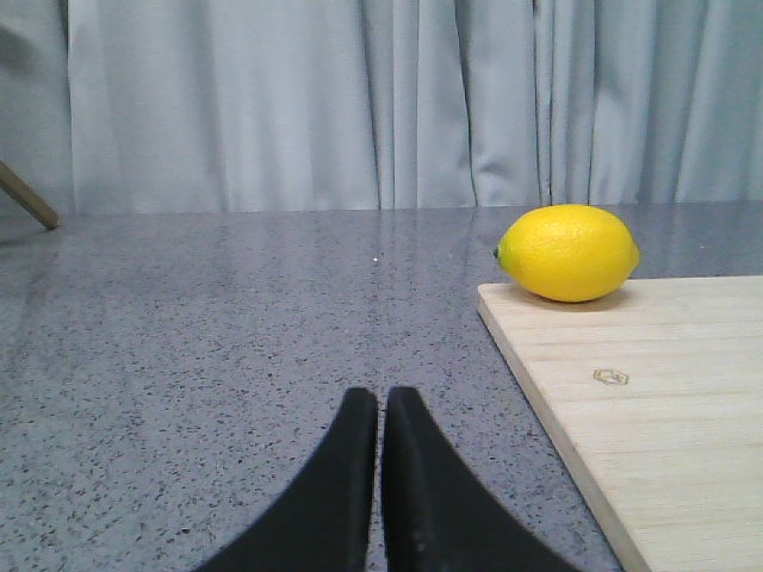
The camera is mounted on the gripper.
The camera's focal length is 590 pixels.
the lemon_width - 7.2 cm.
